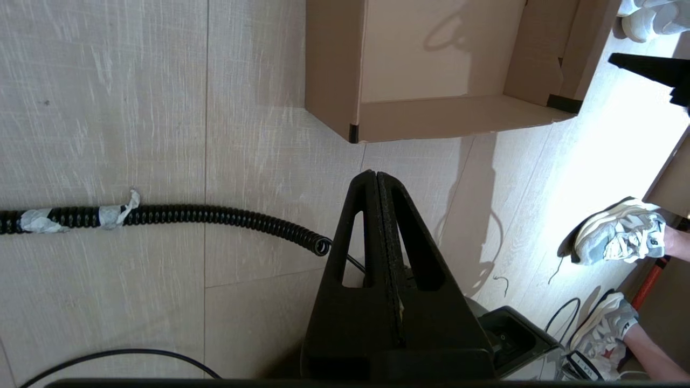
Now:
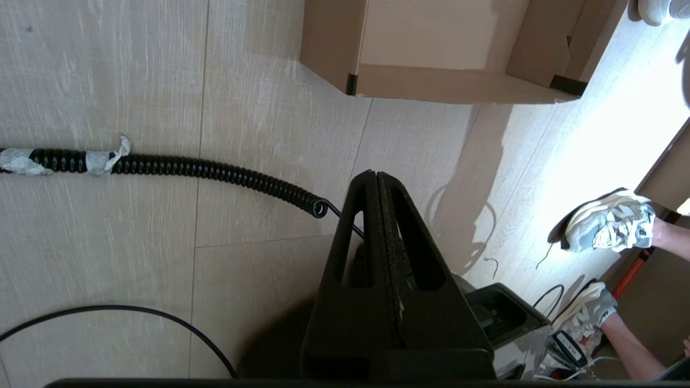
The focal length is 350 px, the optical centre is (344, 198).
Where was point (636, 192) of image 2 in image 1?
[644, 200]
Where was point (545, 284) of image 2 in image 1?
[560, 299]
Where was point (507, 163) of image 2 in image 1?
[507, 183]
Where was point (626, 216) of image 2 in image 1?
[635, 226]
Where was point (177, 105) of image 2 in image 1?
[181, 157]
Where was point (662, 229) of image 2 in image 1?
[674, 237]
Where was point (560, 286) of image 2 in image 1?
[576, 300]
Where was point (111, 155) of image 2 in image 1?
[122, 209]
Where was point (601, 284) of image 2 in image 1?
[620, 295]
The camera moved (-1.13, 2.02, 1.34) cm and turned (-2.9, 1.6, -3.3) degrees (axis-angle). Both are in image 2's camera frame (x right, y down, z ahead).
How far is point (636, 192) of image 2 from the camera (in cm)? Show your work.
In image 1: (644, 200)
Lens distortion: small
Without the rotation = (644, 200) rotated by (2.9, -1.6, 3.3) degrees = (627, 199)
Parallax in x = 627 - 636 = -9 px, too small to triangulate
Estimated depth ≈ 97.2 cm
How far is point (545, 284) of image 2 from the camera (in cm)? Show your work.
In image 1: (560, 299)
Lens distortion: small
Without the rotation = (560, 299) rotated by (2.9, -1.6, 3.3) degrees = (538, 290)
Parallax in x = 538 - 545 = -7 px, too small to triangulate
Estimated depth ≈ 103.8 cm
